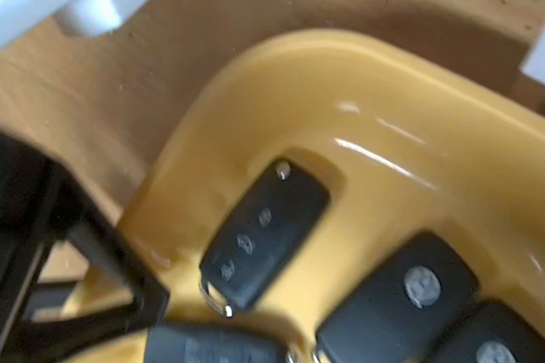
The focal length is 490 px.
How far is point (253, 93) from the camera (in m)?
0.187
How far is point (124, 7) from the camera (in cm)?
14.7
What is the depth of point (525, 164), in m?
0.159
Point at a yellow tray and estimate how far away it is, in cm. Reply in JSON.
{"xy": [425, 152], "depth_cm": 19.9}
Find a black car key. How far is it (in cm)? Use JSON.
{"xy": [266, 227], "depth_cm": 21.2}
